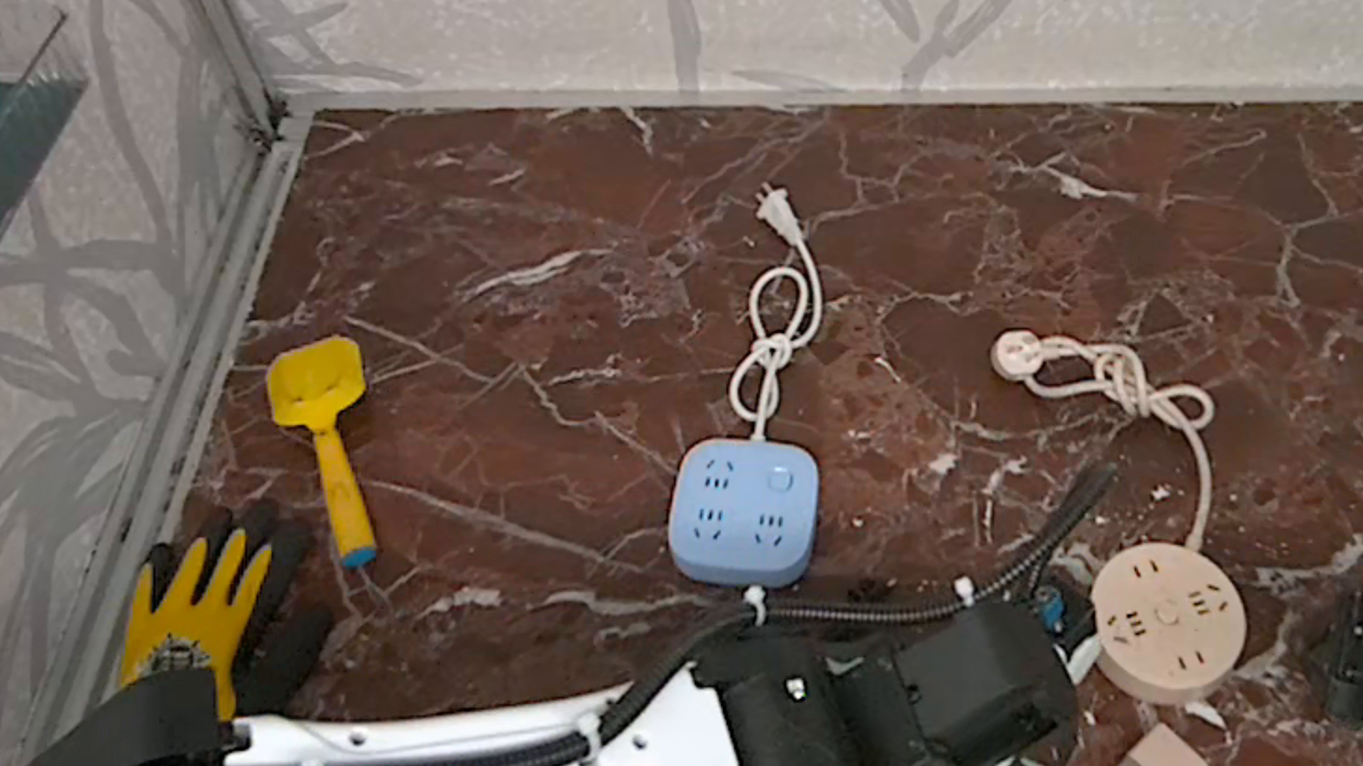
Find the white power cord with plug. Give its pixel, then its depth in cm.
(785, 302), 109.6 cm
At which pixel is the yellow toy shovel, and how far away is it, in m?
(311, 384), 1.028 m
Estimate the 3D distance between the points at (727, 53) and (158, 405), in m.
0.55
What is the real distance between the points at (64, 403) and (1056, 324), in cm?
73.9
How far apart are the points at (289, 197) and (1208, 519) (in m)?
0.80
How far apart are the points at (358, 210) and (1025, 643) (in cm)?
78.1
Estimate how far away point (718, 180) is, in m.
1.19
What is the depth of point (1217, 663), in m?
0.88
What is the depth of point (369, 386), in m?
1.04
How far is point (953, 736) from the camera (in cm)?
58.7
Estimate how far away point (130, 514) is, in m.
1.03
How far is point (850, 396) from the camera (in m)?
1.05
